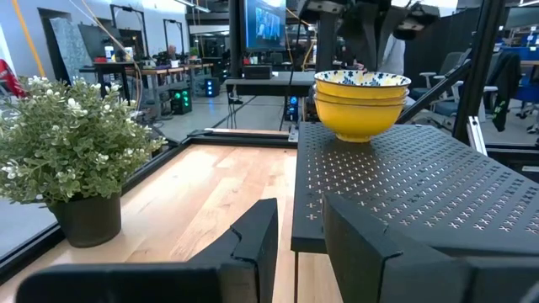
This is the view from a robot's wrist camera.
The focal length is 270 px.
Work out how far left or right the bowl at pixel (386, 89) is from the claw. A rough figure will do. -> 12 centimetres right.
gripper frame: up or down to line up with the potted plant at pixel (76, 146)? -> Down.
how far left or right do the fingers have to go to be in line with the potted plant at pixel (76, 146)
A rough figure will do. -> 22 centimetres left.
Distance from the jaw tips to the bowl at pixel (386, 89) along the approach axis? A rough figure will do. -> 22 centimetres.
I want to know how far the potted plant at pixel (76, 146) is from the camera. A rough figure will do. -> 29 centimetres.
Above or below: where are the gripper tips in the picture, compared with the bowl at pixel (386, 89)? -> Below.
